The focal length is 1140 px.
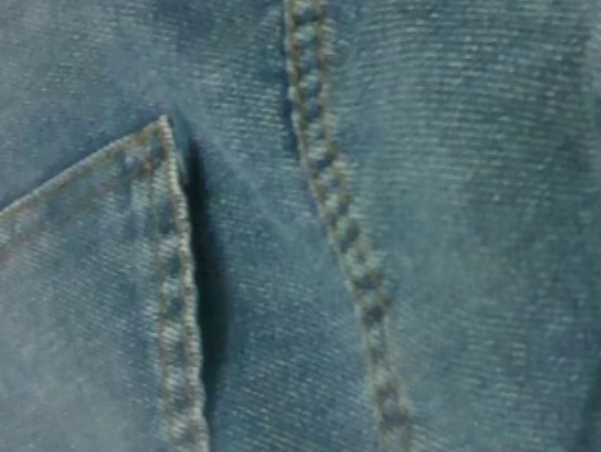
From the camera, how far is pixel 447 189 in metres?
0.155

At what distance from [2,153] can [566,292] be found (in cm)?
12.6

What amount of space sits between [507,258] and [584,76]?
2.6 centimetres

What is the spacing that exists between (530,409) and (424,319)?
0.020 m

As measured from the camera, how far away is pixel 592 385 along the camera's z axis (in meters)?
0.144

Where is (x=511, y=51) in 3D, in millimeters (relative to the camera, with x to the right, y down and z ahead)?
(28, -23, 149)

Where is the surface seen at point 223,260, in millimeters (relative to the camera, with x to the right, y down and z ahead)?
(-13, 6, 190)

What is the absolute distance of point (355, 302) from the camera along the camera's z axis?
16.9 centimetres

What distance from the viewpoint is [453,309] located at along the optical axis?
156mm

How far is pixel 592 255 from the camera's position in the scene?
0.142m

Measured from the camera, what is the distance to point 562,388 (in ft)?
0.479

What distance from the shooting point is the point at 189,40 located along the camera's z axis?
0.629 ft

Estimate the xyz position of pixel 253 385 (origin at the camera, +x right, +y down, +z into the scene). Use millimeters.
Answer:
(-8, 26, 185)

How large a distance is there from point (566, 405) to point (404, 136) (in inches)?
1.70

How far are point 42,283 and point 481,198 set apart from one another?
100 millimetres

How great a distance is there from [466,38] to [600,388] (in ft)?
0.163

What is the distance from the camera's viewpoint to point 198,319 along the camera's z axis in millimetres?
192

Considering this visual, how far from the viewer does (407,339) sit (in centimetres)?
16.2
